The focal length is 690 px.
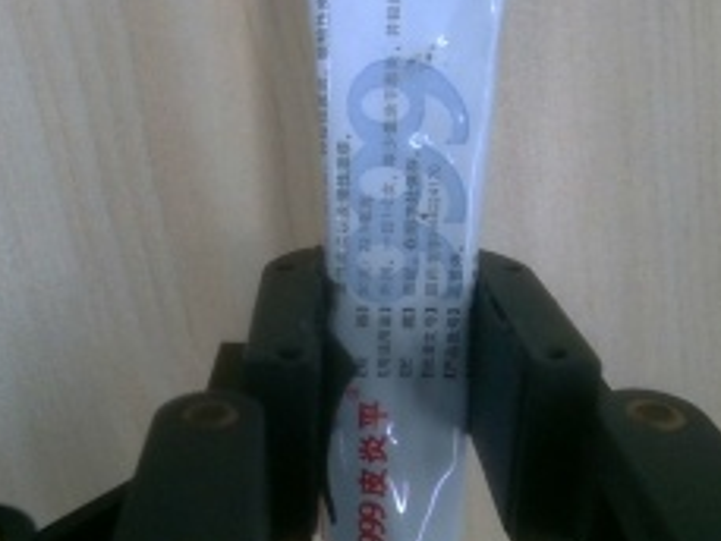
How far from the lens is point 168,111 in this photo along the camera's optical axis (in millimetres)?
112

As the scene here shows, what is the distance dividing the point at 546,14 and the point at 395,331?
0.06m

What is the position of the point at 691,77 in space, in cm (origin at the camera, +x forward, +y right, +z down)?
(12.1, 5.8, -3.4)

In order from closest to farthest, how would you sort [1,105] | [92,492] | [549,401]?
[549,401] → [1,105] → [92,492]

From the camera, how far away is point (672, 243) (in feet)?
0.43

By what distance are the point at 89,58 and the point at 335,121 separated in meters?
0.05

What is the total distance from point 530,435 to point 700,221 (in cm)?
7.5

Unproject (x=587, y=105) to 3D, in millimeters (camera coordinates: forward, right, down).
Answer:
(121, 39, -29)

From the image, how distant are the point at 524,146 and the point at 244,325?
0.195 ft

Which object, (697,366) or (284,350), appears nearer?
(284,350)

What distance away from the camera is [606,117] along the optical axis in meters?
0.12

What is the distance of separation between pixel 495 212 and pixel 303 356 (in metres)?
0.06

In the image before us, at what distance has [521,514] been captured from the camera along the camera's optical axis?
0.257ft

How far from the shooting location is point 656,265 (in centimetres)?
13.1

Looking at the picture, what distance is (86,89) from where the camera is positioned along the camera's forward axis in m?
0.11

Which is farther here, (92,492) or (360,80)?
(92,492)

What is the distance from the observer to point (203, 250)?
0.12 meters

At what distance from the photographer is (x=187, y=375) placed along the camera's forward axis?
0.13 m

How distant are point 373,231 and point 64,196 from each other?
0.06 m

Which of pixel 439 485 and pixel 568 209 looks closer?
pixel 439 485

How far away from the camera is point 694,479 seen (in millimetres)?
62

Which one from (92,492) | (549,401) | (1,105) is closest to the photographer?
(549,401)

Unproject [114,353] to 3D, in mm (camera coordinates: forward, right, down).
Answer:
(123, -45, 15)
